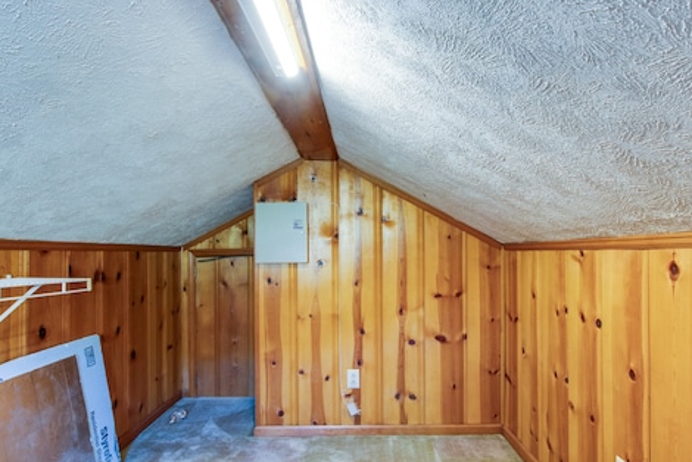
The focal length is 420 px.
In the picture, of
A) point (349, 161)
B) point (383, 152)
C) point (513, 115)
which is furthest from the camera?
point (349, 161)

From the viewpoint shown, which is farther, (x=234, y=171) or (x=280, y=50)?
(x=234, y=171)

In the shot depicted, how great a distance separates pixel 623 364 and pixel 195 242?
3.06 metres

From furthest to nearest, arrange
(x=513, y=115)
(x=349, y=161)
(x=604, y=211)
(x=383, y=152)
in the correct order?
(x=349, y=161), (x=383, y=152), (x=604, y=211), (x=513, y=115)

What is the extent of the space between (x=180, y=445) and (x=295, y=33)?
2.49 meters

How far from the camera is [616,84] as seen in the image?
29.0 inches

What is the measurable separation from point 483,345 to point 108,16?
102 inches

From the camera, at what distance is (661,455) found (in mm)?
1285

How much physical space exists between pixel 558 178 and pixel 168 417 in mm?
3030

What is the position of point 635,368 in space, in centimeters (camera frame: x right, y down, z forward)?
(103, 49, 143)

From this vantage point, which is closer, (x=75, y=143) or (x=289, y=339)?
(x=75, y=143)

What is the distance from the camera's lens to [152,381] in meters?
2.96

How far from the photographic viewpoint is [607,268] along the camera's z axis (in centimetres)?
160

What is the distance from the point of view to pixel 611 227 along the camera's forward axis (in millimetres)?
1431

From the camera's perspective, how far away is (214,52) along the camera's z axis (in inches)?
48.8

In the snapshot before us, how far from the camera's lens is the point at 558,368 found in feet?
6.54

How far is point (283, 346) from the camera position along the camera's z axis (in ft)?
9.01

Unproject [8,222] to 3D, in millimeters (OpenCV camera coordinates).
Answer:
(-1270, -27, 1593)

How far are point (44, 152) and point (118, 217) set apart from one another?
0.88 meters

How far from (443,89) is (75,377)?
7.14ft

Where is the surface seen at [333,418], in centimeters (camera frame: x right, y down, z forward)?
(-8, 125, 270)

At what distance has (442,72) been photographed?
1010mm
